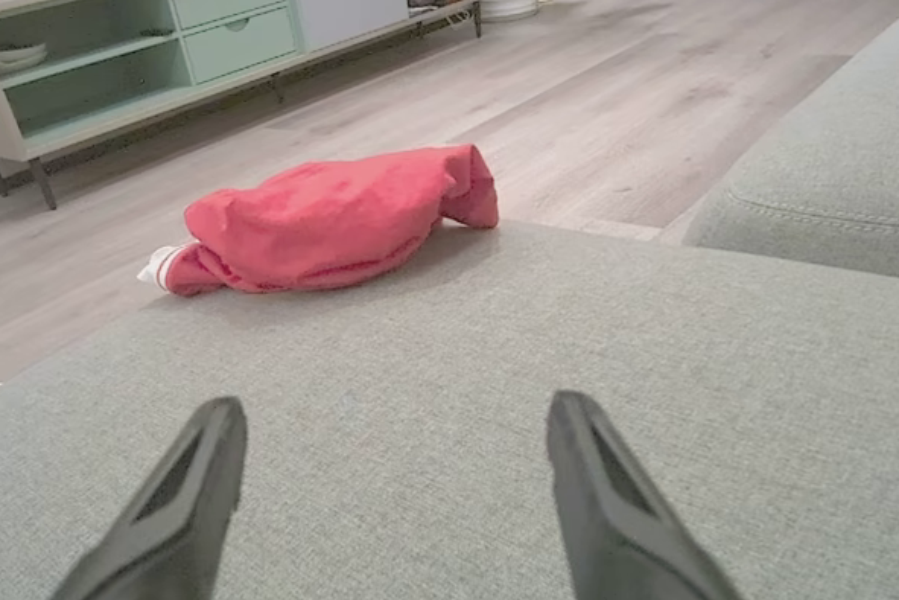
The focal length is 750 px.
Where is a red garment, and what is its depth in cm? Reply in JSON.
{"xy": [333, 220], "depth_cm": 41.5}
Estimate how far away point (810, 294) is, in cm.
35.4
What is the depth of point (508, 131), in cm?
191.5
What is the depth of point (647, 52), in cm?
242.7
